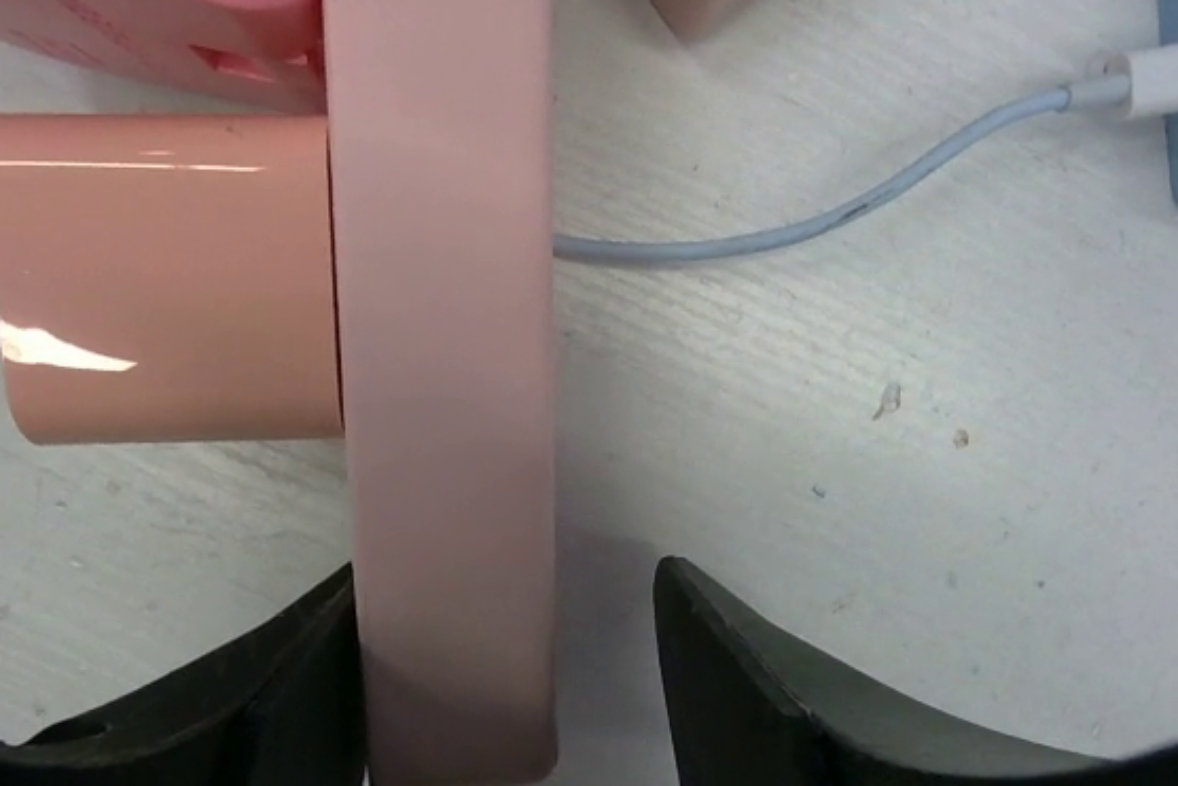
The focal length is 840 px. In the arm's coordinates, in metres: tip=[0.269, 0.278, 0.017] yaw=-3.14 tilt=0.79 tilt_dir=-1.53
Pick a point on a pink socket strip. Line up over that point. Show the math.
Pink socket strip: at (437, 39)
Spot straight below the gripper: (519, 577)
Offset right in the picture ~ -0.007 m
Offset up in the picture ~ 0.073 m
Picture right, in the arm's axes = (cos(yaw), sin(yaw)) = (cos(-3.14), sin(-3.14)) = (-1.000, -0.002)
Picture up, in the arm's axes = (-sin(yaw), cos(yaw)) = (0.002, -1.000)
Move = offset right * picture right + offset up * picture up = -0.007 * (-1.000, -0.002) + 0.073 * (0.002, -1.000) = (0.007, -0.073) m
New position = tip + move = (0.269, 0.278) + (0.007, -0.073) = (0.276, 0.205) m
Distance to move = sqrt(0.007**2 + (-0.073)**2) = 0.073 m
Lined up before moving (within 0.02 m)? 0.073 >= 0.02, so no
